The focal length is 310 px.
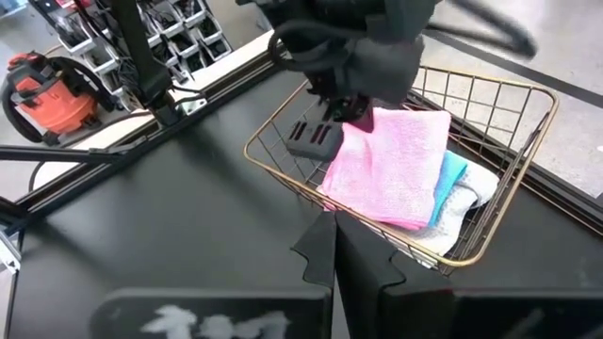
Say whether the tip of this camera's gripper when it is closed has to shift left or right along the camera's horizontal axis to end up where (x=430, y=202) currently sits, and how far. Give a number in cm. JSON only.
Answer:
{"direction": "right", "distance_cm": 13.3}

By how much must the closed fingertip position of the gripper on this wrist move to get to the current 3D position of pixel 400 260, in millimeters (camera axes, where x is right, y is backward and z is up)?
(12, 41, -1)

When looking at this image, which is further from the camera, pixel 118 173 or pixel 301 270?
pixel 118 173

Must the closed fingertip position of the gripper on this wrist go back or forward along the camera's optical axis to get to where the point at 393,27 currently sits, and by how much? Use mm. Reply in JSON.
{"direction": "forward", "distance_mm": 94}

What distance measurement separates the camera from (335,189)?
39.6 cm

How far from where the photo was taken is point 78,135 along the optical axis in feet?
8.01

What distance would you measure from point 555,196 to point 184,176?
56.5 cm

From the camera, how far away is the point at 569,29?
1.69 meters

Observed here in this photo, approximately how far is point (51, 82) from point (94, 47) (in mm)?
634

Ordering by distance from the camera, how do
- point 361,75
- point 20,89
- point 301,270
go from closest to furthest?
point 301,270, point 361,75, point 20,89

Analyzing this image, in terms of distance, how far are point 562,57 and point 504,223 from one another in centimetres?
178.5

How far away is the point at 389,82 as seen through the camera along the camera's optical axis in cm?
26.8

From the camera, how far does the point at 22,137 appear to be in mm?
2444

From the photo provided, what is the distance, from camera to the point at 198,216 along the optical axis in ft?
1.66

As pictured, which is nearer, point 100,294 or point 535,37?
point 100,294

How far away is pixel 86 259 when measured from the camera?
519 mm

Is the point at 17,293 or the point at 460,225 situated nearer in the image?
the point at 460,225

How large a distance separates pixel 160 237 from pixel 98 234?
0.14 meters

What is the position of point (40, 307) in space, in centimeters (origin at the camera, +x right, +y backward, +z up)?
(-41.6, -48.2, -21.6)

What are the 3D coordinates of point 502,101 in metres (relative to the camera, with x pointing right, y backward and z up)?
(1.003, -1.515, 0.352)

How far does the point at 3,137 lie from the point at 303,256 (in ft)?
11.30

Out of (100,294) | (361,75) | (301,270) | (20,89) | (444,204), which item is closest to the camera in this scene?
(301,270)

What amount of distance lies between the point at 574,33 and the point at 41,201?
2.43 meters

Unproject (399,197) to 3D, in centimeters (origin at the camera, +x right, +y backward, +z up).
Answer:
(11.3, -35.7, -3.0)

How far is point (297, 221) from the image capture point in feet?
1.46

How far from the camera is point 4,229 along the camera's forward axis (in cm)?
59.5

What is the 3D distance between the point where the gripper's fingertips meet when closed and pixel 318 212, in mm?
339
